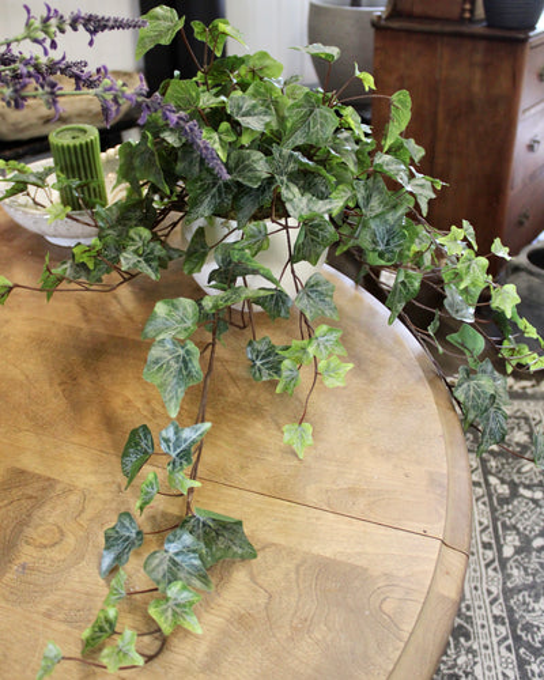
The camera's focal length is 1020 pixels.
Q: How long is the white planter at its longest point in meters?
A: Around 0.154 m long.
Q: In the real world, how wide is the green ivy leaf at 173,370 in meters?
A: 0.053 m or so.
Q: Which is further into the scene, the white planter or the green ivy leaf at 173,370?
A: The white planter, it's more distant.
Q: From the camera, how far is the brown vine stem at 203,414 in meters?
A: That's 1.030 m.
